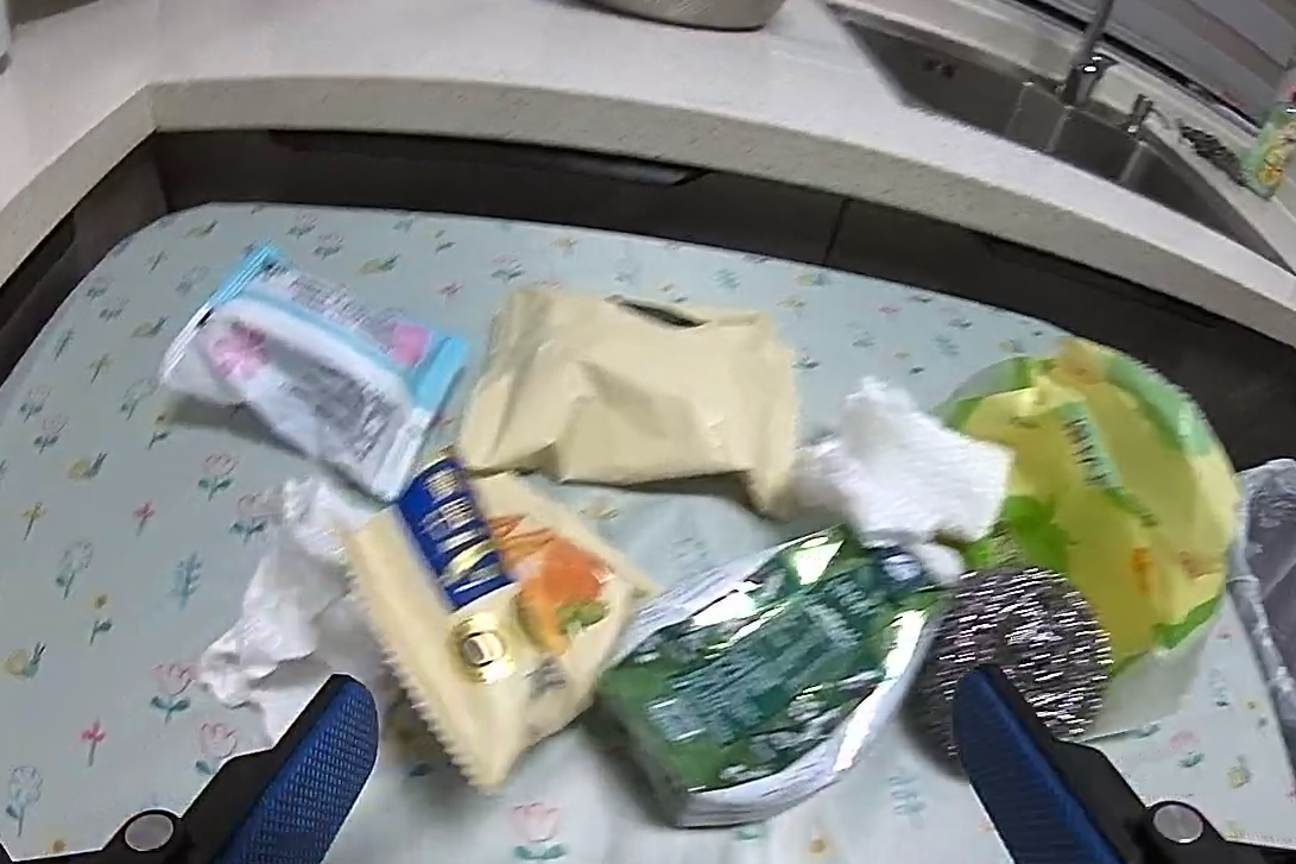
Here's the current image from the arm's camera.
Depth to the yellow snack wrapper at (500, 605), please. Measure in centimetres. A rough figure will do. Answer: Approximately 17 centimetres.
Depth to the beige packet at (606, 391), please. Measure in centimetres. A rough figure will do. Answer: Approximately 29 centimetres.
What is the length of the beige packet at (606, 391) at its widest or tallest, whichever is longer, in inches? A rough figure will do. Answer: It's 5 inches long.
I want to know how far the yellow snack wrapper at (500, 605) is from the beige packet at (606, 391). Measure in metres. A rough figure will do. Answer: I'd say 0.13 metres.
